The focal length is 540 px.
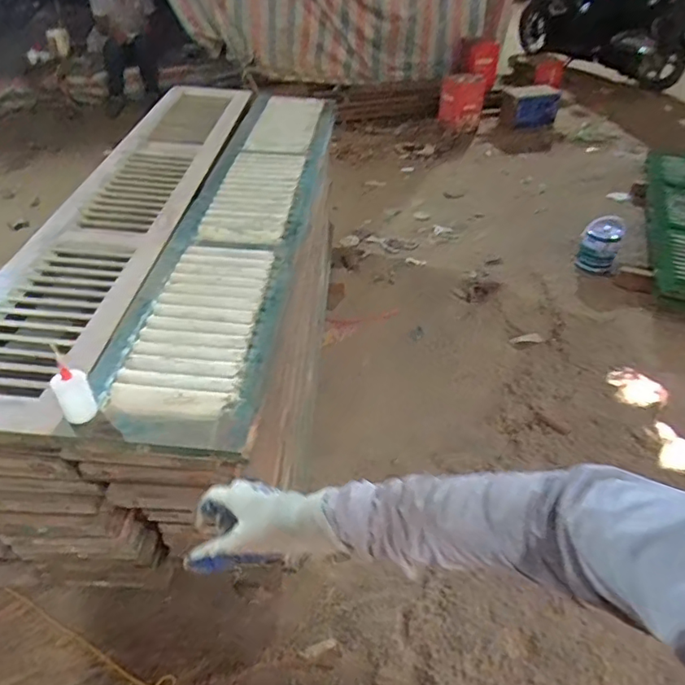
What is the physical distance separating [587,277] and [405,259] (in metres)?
0.881

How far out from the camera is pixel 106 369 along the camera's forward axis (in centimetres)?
105.7

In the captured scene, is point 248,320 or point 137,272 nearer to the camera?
point 248,320

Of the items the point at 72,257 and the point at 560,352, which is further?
the point at 560,352

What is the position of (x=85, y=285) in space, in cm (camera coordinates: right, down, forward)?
(-60.4, -13.4, 127.3)

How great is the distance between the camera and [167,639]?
1433 mm

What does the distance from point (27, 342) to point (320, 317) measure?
1317mm

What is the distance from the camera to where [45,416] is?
94.1cm

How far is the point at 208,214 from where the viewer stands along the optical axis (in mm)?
1542

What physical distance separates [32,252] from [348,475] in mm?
1101

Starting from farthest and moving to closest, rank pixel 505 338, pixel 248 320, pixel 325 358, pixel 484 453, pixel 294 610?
pixel 505 338 > pixel 325 358 > pixel 484 453 > pixel 294 610 > pixel 248 320

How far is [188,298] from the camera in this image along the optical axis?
122.3 centimetres

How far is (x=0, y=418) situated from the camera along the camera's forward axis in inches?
36.76

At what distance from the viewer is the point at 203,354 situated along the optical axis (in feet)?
3.572

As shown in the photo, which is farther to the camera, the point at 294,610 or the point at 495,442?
the point at 495,442

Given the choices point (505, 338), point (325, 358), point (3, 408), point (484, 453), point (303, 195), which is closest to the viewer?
point (3, 408)

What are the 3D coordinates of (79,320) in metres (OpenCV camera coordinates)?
(-0.574, -0.049, 1.184)

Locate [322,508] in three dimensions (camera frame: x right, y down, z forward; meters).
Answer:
(-0.017, 0.145, 0.475)

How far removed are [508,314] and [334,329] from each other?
0.781m

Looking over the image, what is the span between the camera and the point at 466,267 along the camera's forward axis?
108.63 inches

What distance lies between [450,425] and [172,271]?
4.009 feet

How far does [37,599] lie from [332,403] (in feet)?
3.354

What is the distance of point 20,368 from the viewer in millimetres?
1073
